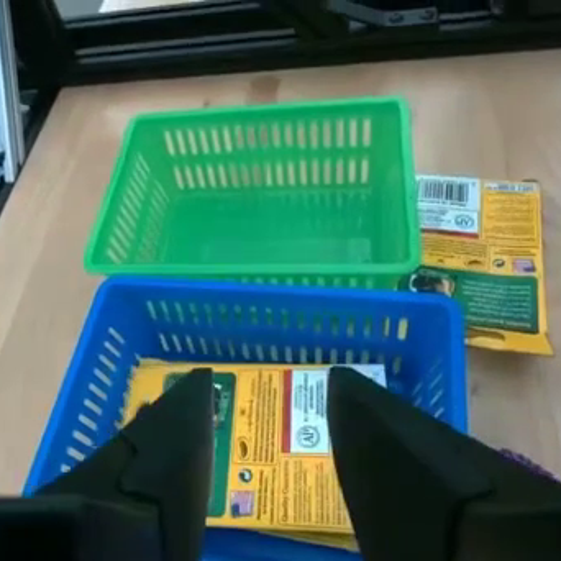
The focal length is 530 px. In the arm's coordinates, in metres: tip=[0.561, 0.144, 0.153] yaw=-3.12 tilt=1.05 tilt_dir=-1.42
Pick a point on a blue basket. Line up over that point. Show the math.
Blue basket: pixel (114, 351)
Going straight down, the gripper lands at: (313, 531)
Gap right in the image ≈ -0.078 m
Gap up in the image ≈ 0.076 m
Image right, in the arm's axes = (cos(yaw), sin(yaw)) = (cos(-3.12), sin(-3.12)) = (-1.000, -0.022)
Image up, in the arm's axes = (-sin(yaw), cos(yaw)) = (0.022, -1.000)
Move = gap right × image right + gap up × image up = -0.078 × (-1.000, -0.022) + 0.076 × (0.022, -1.000) = (0.080, -0.074) m
New position = tip + move = (0.561, 0.144) + (0.080, -0.074) = (0.641, 0.070) m
Distance to move = √(0.080² + (-0.074)²) = 0.109 m
Lined up before the move (within 0.02 m)? 0.109 ≥ 0.02, so no
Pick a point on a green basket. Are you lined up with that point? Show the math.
Green basket: pixel (256, 184)
Going straight down, the gripper lands at: (313, 531)
Gap right in the image ≈ -0.013 m
Gap up in the image ≈ 0.206 m
Image right, in the arm's axes = (cos(yaw), sin(yaw)) = (cos(-3.12), sin(-3.12)) = (-1.000, -0.022)
Image up, in the arm's axes = (-sin(yaw), cos(yaw)) = (0.022, -1.000)
Move = gap right × image right + gap up × image up = -0.013 × (-1.000, -0.022) + 0.206 × (0.022, -1.000) = (0.018, -0.206) m
New position = tip + move = (0.561, 0.144) + (0.018, -0.206) = (0.579, -0.062) m
Distance to move = √(0.018² + (-0.206)²) = 0.207 m
Lined up (within 0.02 m)? 0.207 ≥ 0.02, so no
